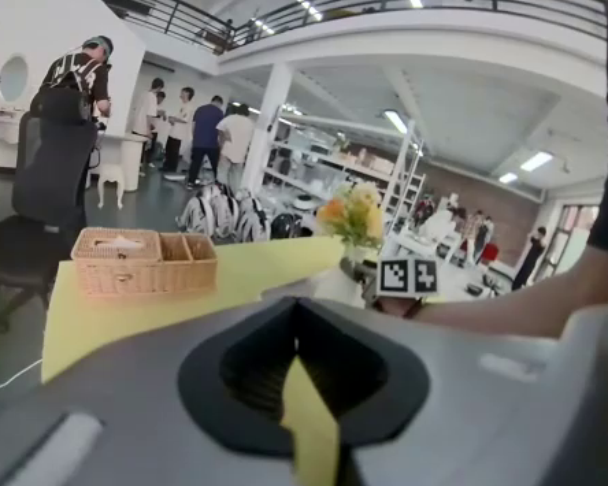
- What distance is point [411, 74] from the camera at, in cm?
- 214.8 centimetres.
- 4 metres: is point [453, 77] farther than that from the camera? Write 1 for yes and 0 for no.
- 0
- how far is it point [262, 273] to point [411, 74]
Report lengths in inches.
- 130.4 inches.
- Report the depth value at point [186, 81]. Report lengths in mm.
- 3589 millimetres.
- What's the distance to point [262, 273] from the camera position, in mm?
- 678 millimetres.
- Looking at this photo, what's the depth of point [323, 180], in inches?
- 100.4 inches.
